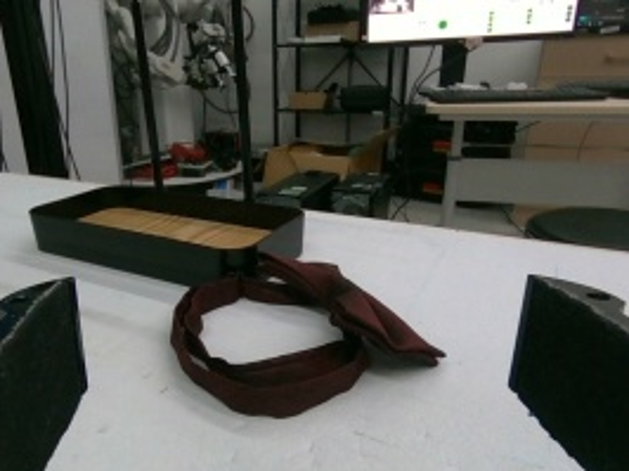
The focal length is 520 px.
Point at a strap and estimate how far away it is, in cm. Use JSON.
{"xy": [275, 386], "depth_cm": 20.4}
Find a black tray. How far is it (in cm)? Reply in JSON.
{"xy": [157, 256], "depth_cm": 33.1}
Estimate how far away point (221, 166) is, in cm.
310.8
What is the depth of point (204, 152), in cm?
290.1
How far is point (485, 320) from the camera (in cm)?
27.5
